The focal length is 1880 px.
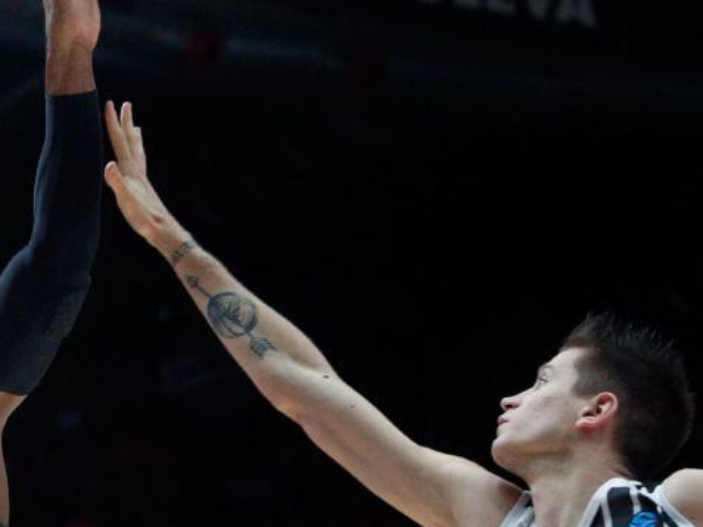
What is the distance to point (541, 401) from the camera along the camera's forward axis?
3502 mm

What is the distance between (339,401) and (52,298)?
0.60 meters

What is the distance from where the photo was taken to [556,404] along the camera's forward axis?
3485mm

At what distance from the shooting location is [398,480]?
3.61 metres

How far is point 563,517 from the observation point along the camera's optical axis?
3374mm

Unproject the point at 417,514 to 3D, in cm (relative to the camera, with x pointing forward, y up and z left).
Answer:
(370, -49, -13)

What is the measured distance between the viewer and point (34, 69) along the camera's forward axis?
15.1 metres

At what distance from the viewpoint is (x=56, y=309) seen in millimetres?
3706

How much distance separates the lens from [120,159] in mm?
4161

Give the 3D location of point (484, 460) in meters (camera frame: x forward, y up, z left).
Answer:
(19.82, -2.07, -1.39)

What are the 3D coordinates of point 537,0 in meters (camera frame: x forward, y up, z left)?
(14.85, 2.08, -1.46)

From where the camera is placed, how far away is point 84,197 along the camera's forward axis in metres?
3.76

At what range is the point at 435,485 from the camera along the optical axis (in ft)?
11.7
